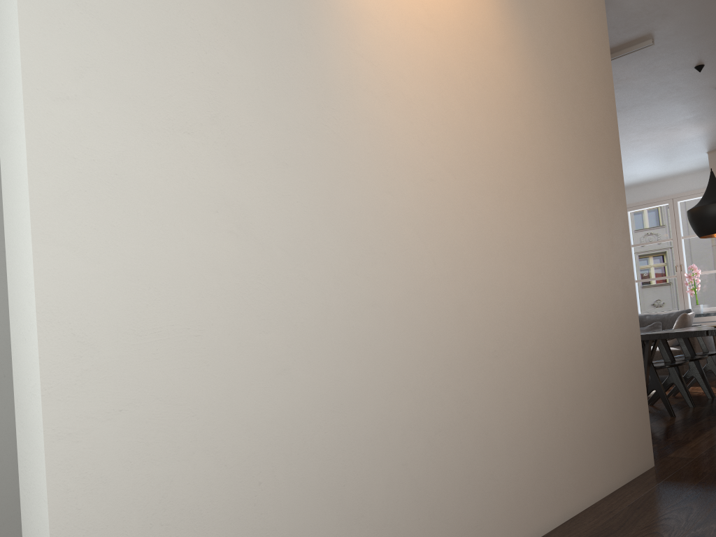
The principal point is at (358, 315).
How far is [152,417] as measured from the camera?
1243 millimetres

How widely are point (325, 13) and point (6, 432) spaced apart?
160 centimetres

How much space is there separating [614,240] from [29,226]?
2.87m

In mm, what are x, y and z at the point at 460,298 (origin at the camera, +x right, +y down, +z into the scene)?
(349, -55, 2106)

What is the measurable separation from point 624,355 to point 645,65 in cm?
291

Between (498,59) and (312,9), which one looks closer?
(312,9)

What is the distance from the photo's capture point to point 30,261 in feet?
3.65

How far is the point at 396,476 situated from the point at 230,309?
724 millimetres

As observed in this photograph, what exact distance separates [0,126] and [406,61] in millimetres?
1258

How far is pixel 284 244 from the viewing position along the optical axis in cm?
155

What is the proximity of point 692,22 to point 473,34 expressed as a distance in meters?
2.80

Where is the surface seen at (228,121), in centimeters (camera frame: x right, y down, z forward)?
(-30, -46, 146)

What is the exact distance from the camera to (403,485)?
1792 millimetres

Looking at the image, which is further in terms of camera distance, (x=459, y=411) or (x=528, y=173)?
(x=528, y=173)

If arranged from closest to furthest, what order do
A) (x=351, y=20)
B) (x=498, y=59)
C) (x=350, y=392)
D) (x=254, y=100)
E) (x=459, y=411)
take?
1. (x=254, y=100)
2. (x=350, y=392)
3. (x=351, y=20)
4. (x=459, y=411)
5. (x=498, y=59)

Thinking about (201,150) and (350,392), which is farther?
(350,392)

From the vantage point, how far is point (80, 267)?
1.17 metres

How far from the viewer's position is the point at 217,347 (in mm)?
1373

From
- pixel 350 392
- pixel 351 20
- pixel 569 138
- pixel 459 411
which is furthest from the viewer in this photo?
pixel 569 138

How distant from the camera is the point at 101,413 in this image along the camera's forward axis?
3.84 feet

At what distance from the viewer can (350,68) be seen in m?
1.80

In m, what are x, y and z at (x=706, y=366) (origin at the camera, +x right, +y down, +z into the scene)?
(3.60, 0.53, 6.39)

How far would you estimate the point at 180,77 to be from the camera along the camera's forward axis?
53.9 inches
